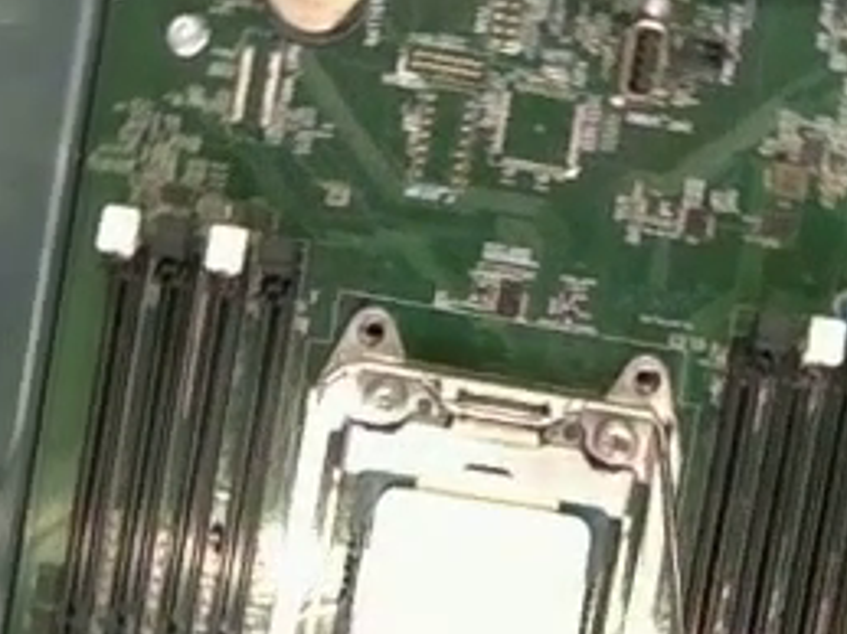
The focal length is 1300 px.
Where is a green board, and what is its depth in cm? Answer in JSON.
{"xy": [547, 119], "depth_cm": 25.9}
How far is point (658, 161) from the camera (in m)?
0.260
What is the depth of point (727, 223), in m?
0.261
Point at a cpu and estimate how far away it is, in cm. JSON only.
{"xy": [469, 593], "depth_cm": 25.5}
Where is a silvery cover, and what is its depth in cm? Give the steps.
Location: (501, 423)
Endpoints: (290, 555), (657, 599)
Size in pixels = sqrt((657 - 290)^2 + (599 - 555)^2) = 370 px
Real size: about 7.4 cm
Depth = focal length * real size / size in pixels = 1300 * 7.4 / 370 = 26.0 cm
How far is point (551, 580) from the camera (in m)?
0.255
